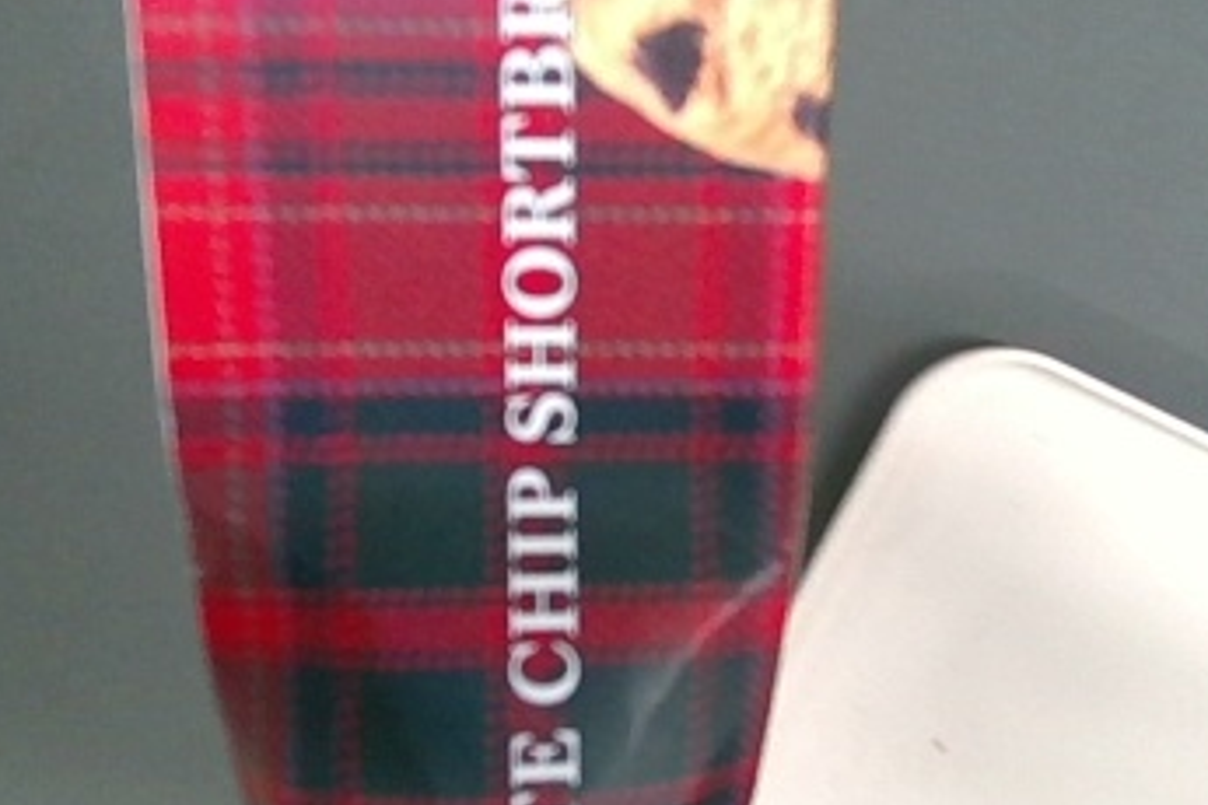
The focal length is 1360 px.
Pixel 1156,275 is 0 mm above the tabletop.
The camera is 376 mm above the tabletop.
